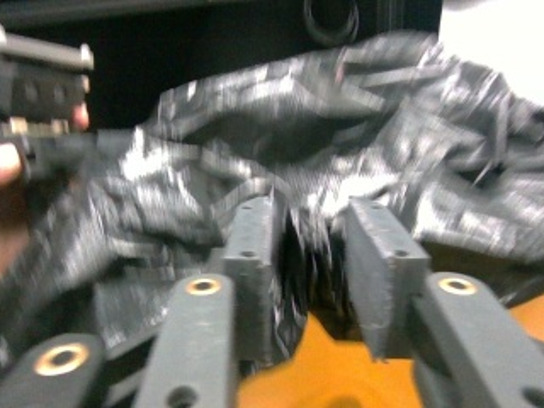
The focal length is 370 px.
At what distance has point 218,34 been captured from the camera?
1315 millimetres

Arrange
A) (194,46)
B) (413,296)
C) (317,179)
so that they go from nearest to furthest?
1. (413,296)
2. (317,179)
3. (194,46)

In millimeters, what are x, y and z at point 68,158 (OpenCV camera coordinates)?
(-112, -25, 205)

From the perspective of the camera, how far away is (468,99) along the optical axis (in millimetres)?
176

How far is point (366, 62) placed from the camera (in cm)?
19.2

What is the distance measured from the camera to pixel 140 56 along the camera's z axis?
48.29 inches

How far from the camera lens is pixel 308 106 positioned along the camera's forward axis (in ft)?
0.578

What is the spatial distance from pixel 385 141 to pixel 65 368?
0.155 m

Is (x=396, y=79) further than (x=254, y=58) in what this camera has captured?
No

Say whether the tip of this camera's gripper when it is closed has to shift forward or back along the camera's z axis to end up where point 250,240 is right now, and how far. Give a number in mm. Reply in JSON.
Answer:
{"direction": "back", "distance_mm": 20}

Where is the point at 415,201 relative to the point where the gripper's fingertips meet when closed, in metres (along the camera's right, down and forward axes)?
(0.046, -0.007, 0.032)

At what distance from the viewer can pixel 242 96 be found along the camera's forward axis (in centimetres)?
18.2

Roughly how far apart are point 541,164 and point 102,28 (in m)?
1.285

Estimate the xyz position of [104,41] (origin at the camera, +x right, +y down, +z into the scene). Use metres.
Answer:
(-0.524, -0.509, 1.159)

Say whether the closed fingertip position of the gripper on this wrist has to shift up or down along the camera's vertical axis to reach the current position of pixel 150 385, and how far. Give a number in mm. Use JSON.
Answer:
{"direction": "down", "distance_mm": 19}

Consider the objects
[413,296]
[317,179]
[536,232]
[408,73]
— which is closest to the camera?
[413,296]

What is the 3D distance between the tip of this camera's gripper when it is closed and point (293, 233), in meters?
0.022

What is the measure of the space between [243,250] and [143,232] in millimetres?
94

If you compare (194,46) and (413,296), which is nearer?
(413,296)

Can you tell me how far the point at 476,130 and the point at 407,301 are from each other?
125 mm

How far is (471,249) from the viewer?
0.407ft

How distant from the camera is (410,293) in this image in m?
0.080

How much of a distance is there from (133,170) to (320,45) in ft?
4.936

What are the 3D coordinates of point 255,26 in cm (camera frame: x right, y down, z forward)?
(-5.9, -66.0, 136.8)

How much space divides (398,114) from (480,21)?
164.3cm

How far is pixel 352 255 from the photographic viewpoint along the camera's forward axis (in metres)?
0.111

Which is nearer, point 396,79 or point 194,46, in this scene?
point 396,79
